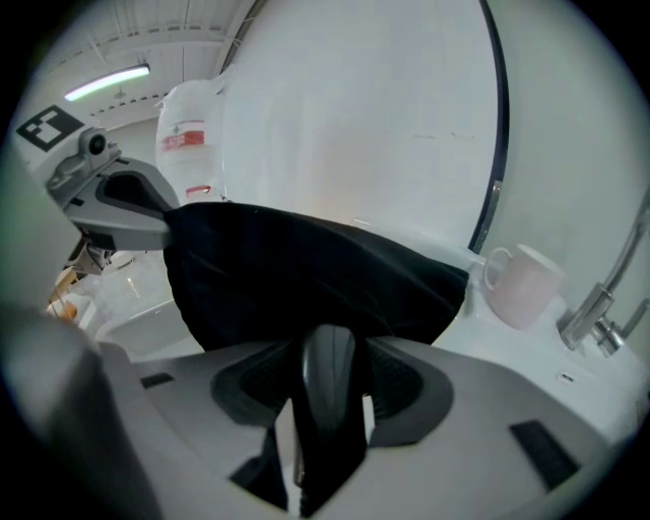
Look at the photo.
Question: Does the point at [418, 150] sit beyond the 0.6 m mark from the camera?
Options: No | Yes
Answer: No

Question: Does the point at [379, 139] sit beyond the 0.12 m mark from the camera?
Options: No | Yes
Answer: Yes

Question: Does the point at [427, 172] sit beyond the 0.1 m mark from the camera?
Options: No | Yes
Answer: Yes

Question: Does the point at [367, 211] sit beyond the 0.2 m mark from the camera?
Options: Yes | No
Answer: Yes

Question: Does the point at [417, 249] sit beyond the 0.5 m mark from the camera?
Options: No | Yes
Answer: No

Question: Does the point at [330, 207] sit beyond the 0.2 m mark from the camera?
Options: Yes | No
Answer: Yes

Question: How far from the point at [440, 244] is the point at [379, 139]?
Options: 0.25 m | 1.08 m | 0.12 m | 0.52 m
Answer: 0.25 m

